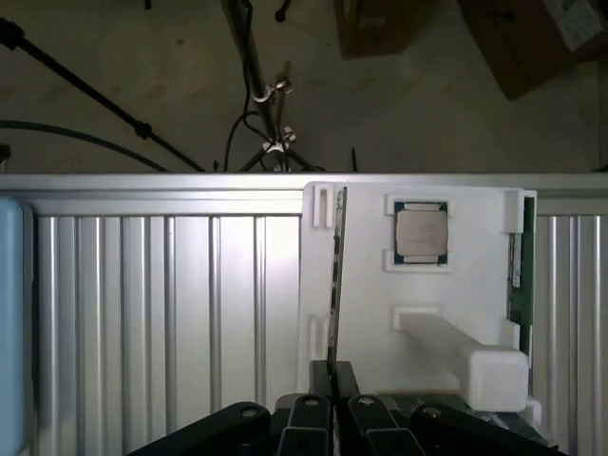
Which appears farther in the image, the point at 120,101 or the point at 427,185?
the point at 120,101

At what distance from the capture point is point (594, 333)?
1.080ft

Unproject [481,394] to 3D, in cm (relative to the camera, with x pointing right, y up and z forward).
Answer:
(8.6, -7.8, 17.8)

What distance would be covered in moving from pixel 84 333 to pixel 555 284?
417mm

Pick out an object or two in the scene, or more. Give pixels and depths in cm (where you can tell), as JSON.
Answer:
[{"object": "processor chip", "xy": [420, 233], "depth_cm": 30.7}, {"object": "ram", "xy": [334, 275]}, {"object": "white holder", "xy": [379, 314], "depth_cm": 31.7}, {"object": "ribbed metal bench", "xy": [142, 305], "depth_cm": 32.4}]

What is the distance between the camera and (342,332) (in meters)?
0.317

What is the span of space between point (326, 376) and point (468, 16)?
1.399m

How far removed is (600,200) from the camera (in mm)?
329

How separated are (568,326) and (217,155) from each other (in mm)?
1028

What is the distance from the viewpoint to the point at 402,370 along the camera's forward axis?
31.7 centimetres

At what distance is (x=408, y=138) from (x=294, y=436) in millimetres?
1188

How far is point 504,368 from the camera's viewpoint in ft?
0.582

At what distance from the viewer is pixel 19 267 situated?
0.295m

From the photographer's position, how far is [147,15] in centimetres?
118.1

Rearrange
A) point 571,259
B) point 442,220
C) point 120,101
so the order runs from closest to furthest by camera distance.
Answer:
point 442,220 < point 571,259 < point 120,101

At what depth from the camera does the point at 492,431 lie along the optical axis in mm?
92

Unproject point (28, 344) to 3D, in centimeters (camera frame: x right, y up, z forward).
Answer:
(-22.4, -9.1, 30.1)

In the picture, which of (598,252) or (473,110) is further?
(473,110)
